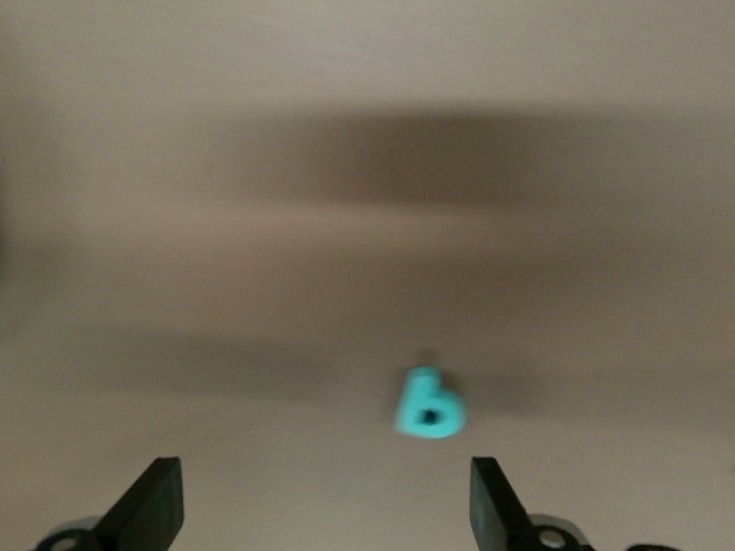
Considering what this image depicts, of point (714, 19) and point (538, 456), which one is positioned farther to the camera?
point (538, 456)

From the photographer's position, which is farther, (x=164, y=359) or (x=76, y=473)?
(x=76, y=473)

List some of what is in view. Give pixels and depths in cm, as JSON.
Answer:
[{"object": "teal letter", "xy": [428, 405], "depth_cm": 20.7}]

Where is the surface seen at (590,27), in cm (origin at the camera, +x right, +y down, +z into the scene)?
(6.8, -7.6, 15.1)

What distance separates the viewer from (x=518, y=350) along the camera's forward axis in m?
0.200

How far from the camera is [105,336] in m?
0.213

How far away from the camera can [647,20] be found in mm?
150

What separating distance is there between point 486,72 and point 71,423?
24.3cm

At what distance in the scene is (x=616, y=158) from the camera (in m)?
0.166

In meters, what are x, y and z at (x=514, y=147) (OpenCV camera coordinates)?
(0.050, -0.044, 0.167)

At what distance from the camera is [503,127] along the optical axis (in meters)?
0.165

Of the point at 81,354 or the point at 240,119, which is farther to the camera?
the point at 81,354

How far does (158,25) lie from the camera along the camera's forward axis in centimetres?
16.0

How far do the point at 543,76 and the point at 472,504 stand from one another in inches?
5.32

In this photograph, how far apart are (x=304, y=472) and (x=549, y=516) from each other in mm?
121

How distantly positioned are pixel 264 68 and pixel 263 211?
0.163 ft

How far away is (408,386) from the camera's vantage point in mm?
210

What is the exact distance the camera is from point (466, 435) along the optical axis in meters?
0.220
